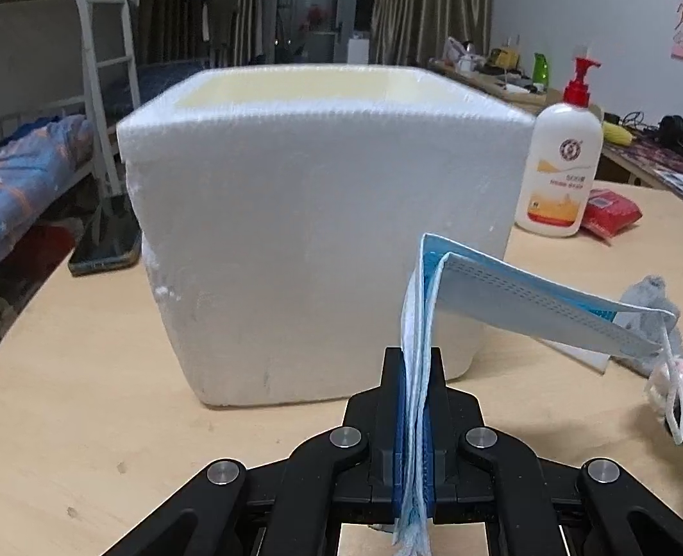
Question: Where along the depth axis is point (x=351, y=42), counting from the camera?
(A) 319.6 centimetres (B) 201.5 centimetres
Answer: (A) 319.6 centimetres

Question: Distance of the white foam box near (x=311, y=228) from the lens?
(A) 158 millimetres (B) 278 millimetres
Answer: (A) 158 millimetres

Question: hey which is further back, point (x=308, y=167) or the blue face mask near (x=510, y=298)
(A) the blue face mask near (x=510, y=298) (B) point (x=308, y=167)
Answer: (B) point (x=308, y=167)

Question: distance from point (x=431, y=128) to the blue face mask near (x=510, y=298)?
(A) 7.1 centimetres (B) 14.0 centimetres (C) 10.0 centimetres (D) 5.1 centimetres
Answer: (A) 7.1 centimetres

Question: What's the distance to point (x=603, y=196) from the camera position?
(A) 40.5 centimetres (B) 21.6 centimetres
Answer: (A) 40.5 centimetres

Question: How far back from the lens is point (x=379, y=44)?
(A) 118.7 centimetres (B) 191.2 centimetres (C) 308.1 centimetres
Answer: (C) 308.1 centimetres

